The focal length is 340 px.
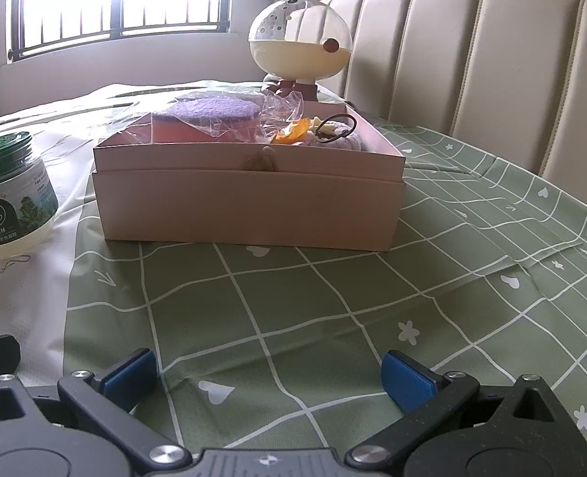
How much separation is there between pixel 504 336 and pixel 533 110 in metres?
0.372

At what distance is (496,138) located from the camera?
431 mm

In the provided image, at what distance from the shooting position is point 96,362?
126mm

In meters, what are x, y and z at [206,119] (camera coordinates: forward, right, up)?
(0.212, -0.056, 0.079)

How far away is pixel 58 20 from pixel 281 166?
2.214 m

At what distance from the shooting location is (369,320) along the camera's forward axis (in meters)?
0.169

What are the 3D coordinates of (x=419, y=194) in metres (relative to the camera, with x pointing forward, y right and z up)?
(0.318, 0.122, 0.044)

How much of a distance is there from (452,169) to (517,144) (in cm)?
11.5

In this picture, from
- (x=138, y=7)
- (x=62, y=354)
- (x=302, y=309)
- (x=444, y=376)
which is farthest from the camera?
(x=138, y=7)

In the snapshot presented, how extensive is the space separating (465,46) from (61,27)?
2115 mm

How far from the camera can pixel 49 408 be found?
6.2cm

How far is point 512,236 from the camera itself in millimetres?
274

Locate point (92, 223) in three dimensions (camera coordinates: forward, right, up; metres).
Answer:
(0.221, -0.146, 0.014)

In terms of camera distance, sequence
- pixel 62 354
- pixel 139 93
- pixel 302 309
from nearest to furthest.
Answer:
pixel 62 354 < pixel 302 309 < pixel 139 93

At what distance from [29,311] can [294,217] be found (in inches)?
6.58

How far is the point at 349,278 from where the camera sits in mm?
199

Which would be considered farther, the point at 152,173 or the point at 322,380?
the point at 152,173

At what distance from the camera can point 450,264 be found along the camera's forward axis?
22.0 centimetres

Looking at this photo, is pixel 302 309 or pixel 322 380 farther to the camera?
pixel 302 309

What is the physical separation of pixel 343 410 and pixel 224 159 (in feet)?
0.479

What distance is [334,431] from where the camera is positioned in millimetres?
115

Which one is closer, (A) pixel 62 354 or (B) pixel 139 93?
(A) pixel 62 354

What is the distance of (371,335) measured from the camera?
6.27 inches
